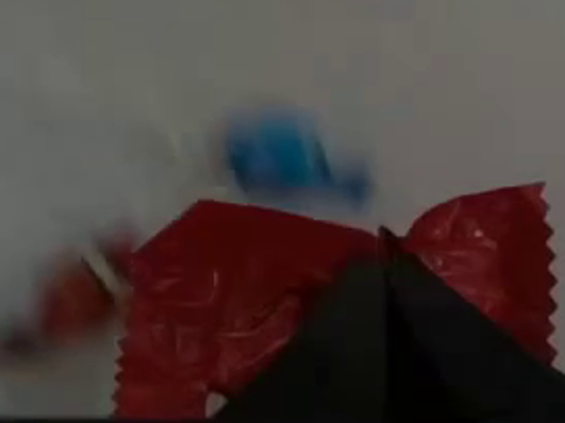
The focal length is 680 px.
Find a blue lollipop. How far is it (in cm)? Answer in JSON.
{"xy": [281, 156], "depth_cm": 16.8}
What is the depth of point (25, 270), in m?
0.157
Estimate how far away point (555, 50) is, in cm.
18.8
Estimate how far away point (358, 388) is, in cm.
6.3
